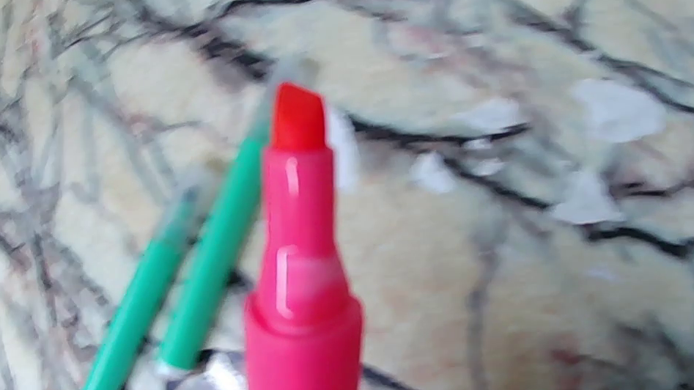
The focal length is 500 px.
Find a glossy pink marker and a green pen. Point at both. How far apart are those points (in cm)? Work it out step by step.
Glossy pink marker: at (302, 311), depth ≈ 5.0 cm
Green pen: at (159, 265), depth ≈ 18.8 cm
Difference in the image plane ≈ 6.2 cm
Depth difference = 18.8 − 5.0 = 13.8 cm
Total distance = √(difference in the image plane² + depth difference²) = √(6.2² + 13.8²) = 15.1 cm
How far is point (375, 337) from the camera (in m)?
0.159
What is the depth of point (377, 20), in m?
0.196
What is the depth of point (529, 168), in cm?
15.5
